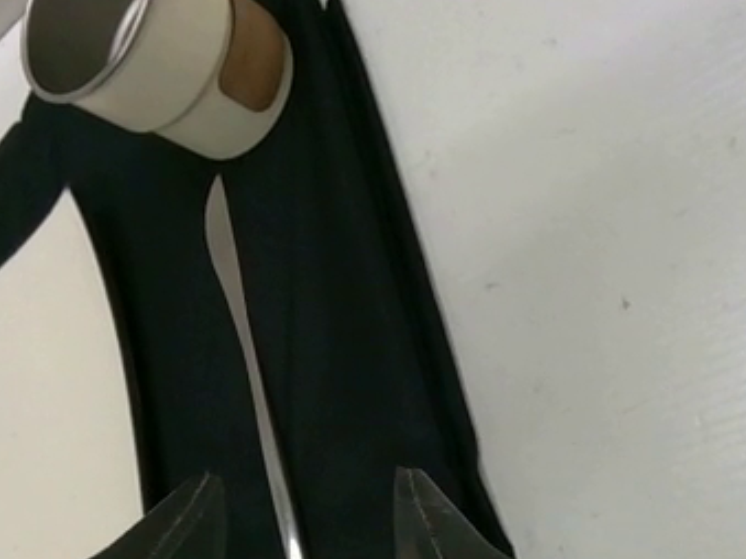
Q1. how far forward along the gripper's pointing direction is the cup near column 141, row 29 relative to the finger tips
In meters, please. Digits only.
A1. 0.195

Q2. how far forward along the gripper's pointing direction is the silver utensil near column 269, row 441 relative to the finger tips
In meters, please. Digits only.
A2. 0.114

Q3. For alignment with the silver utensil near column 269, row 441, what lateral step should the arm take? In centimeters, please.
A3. 2.1 to the left

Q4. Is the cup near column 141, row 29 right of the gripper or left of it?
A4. left

